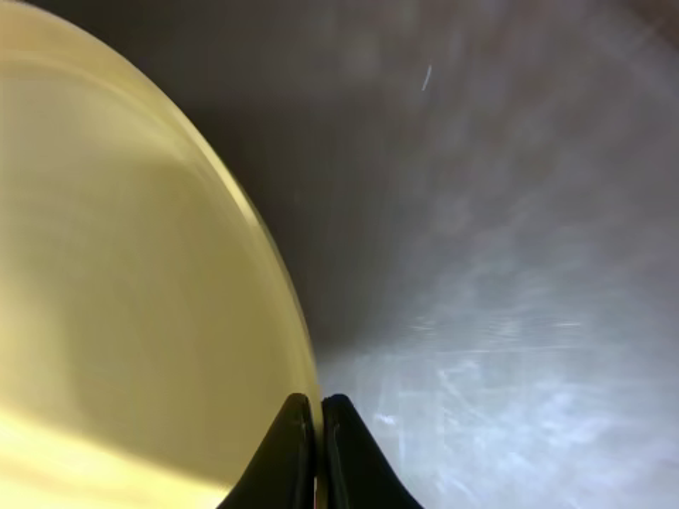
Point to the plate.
(40, 283)
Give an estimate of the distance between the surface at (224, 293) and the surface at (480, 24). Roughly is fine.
112 millimeters.
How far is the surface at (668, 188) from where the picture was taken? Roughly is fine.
145 millimeters.
